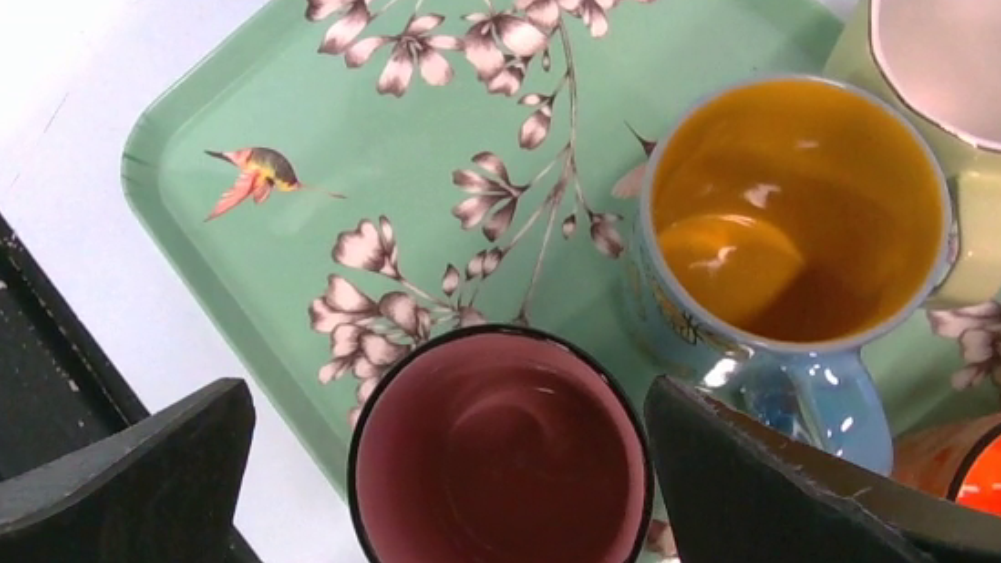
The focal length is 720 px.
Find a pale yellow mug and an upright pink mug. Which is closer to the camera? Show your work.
Pale yellow mug: pixel (956, 28), depth ≈ 25.0 cm
Upright pink mug: pixel (502, 481), depth ≈ 30.6 cm
Comparison: 25.0 < 30.6
Closer: pale yellow mug
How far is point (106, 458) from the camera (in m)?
0.099
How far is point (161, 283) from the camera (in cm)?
37.1
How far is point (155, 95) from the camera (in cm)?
39.8
